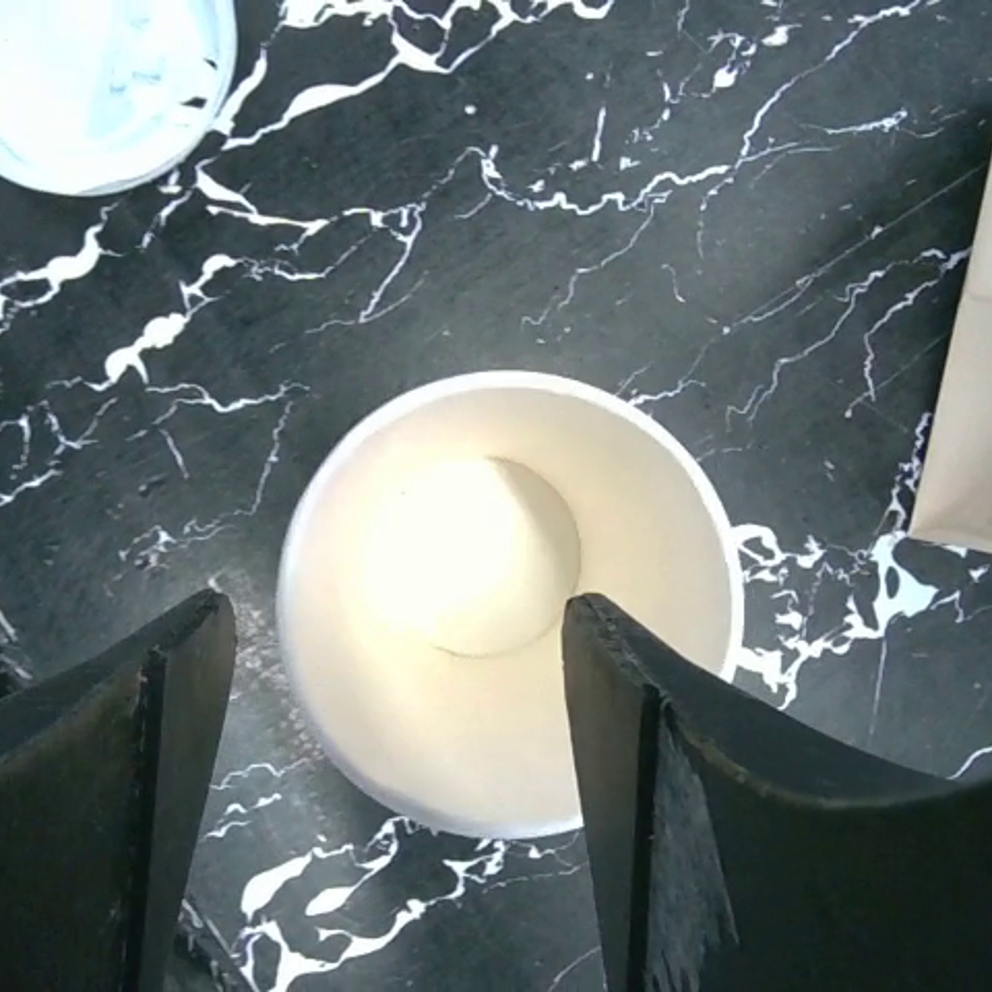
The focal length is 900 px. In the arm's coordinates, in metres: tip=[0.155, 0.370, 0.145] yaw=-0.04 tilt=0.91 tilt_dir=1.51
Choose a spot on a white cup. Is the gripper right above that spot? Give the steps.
White cup: pixel (507, 497)
Going straight down, the gripper lands at: (397, 583)
Offset right in the image ≈ 0.029 m
Offset up in the image ≈ 0.022 m
Image right, in the arm's axes = (cos(yaw), sin(yaw)) = (cos(-0.04), sin(-0.04)) = (0.999, -0.040)
Image up, in the arm's axes = (-sin(yaw), cos(yaw)) = (0.040, 0.999)
Move = offset right × image right + offset up × image up = 0.029 × (0.999, -0.040) + 0.022 × (0.040, 0.999) = (0.030, 0.021) m
Target = tip + move = (0.155, 0.370) + (0.030, 0.021) = (0.185, 0.391) m
Length of the move = √(0.030² + 0.021²) = 0.037 m
Lined up (within 0.02 m)? 0.037 ≥ 0.02, so no
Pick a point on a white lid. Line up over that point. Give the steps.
White lid: pixel (75, 83)
Going straight down, the gripper lands at: (397, 583)
Offset right in the image ≈ -0.097 m
Offset up in the image ≈ 0.149 m
Image right, in the arm's axes = (cos(yaw), sin(yaw)) = (cos(-0.04), sin(-0.04)) = (0.999, -0.040)
Image up, in the arm's axes = (-sin(yaw), cos(yaw)) = (0.040, 0.999)
Move = offset right × image right + offset up × image up = -0.097 × (0.999, -0.040) + 0.149 × (0.040, 0.999) = (-0.091, 0.153) m
Target = tip + move = (0.155, 0.370) + (-0.091, 0.153) = (0.064, 0.523) m
Length of the move = √((-0.091)² + 0.153²) = 0.178 m
Lined up before the move (within 0.02 m)? 0.178 ≥ 0.02, so no
